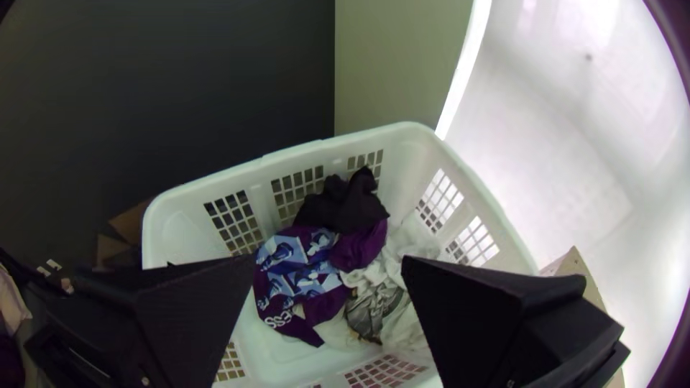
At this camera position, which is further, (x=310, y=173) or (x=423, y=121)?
(x=423, y=121)

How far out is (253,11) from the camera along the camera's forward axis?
61.7 centimetres

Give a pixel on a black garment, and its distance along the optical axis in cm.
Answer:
(345, 205), 39.4 cm

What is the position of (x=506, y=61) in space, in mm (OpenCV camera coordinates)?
(347, -267, 332)

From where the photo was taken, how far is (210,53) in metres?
0.66

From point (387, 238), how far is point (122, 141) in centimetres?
99.9

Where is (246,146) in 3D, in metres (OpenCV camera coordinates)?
(-0.366, -0.233, 1.057)

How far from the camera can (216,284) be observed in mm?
73

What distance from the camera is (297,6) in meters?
0.66

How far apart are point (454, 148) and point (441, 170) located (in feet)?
0.64

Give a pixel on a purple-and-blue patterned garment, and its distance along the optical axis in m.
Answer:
[298, 262], 0.433 m

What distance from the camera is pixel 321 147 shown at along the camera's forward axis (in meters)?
0.41

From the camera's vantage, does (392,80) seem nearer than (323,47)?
Yes

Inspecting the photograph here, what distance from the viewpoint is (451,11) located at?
36.4 cm

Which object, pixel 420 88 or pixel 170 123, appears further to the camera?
pixel 170 123

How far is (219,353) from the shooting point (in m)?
0.07

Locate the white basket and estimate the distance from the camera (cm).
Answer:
(287, 154), 40.0 cm

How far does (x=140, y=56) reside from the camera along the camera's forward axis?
0.53 m

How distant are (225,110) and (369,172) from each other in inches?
26.93

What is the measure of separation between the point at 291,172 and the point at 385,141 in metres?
0.19
